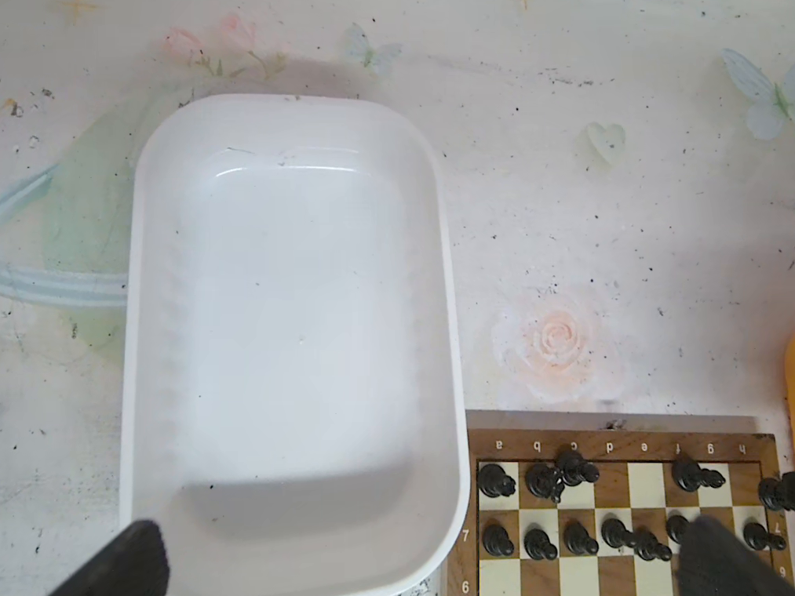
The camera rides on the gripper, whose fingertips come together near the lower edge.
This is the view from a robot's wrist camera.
Q: How far forward is the white tray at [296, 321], measured from the fingertips along where the gripper points?
Options: 5.0 inches | 8.6 inches | 2.9 inches
A: 8.6 inches
Q: Relative to my gripper, is the white tray on the left or the right?
Options: right | left
A: left
